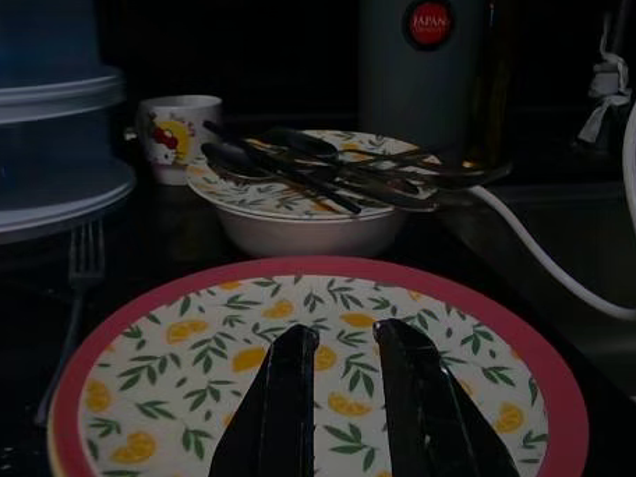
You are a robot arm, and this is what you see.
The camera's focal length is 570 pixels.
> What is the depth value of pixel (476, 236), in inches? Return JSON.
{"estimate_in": 23.2}
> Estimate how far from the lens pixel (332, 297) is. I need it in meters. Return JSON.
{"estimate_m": 0.325}
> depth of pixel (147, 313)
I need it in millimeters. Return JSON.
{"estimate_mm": 293}
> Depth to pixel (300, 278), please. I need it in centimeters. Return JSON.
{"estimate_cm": 33.8}
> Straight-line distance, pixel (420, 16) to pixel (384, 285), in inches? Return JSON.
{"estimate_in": 11.5}
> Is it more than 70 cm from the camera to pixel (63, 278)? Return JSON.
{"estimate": false}
